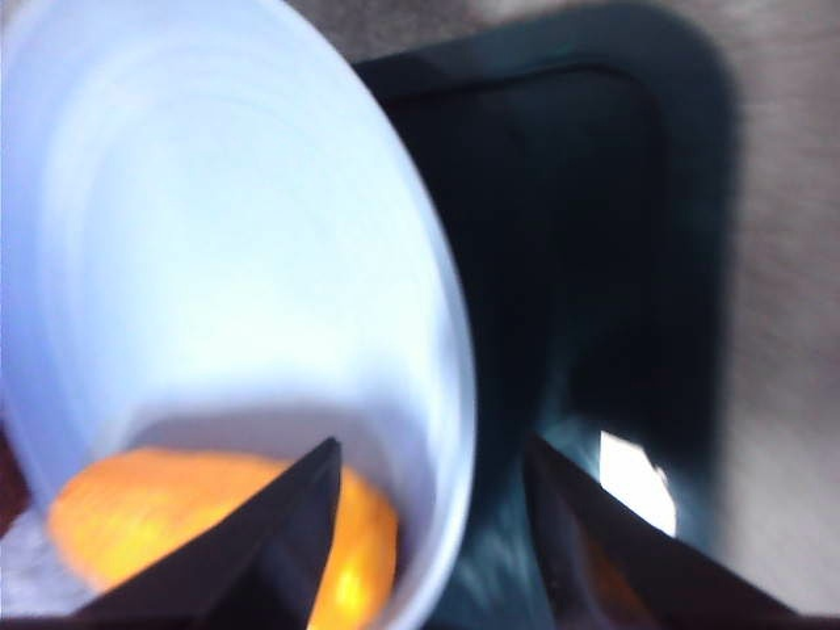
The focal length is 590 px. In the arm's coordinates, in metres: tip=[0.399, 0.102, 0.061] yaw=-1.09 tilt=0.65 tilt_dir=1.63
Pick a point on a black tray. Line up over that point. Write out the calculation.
Black tray: at (591, 235)
Going straight down, the gripper lands at: (501, 420)
Error right in the picture: about 0.021 m
Error up in the picture: about 0.047 m
Picture right, in the arm's axes = (cos(yaw), sin(yaw)) = (cos(-1.09), sin(-1.09)) = (0.462, -0.887)
Picture up, in the arm's axes = (-sin(yaw), cos(yaw)) = (0.887, 0.462)
Move = error right * picture right + error up * picture up = 0.021 * (0.462, -0.887) + 0.047 * (0.887, 0.462) = (0.051, 0.003) m
New position = tip + move = (0.399, 0.102) + (0.051, 0.003) = (0.450, 0.105) m
Length of the move = sqrt(0.051^2 + 0.003^2) = 0.051 m
Already lined up (within 0.02 m)? 0.051 >= 0.02, so no
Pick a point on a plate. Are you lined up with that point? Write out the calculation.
Plate: at (452, 394)
Going straight down, the gripper lands at: (501, 420)
Error right in the picture: about -0.008 m
Error up in the picture: about 0.008 m
Picture right, in the arm's axes = (cos(yaw), sin(yaw)) = (cos(-1.09), sin(-1.09)) = (0.462, -0.887)
Picture up, in the arm's axes = (-sin(yaw), cos(yaw)) = (0.887, 0.462)
Move = error right * picture right + error up * picture up = -0.008 * (0.462, -0.887) + 0.008 * (0.887, 0.462) = (0.003, 0.011) m
New position = tip + move = (0.399, 0.102) + (0.003, 0.011) = (0.402, 0.113) m
Length of the move = sqrt(0.003^2 + 0.011^2) = 0.011 m
Lined up (within 0.02 m)? 0.011 < 0.02, so yes
